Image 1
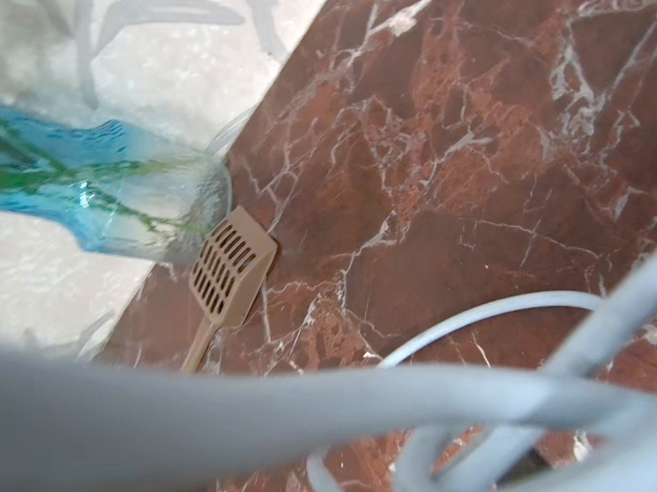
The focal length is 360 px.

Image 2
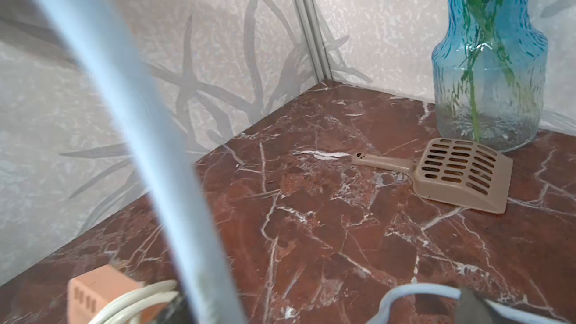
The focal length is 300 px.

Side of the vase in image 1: left.
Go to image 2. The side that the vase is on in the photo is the right.
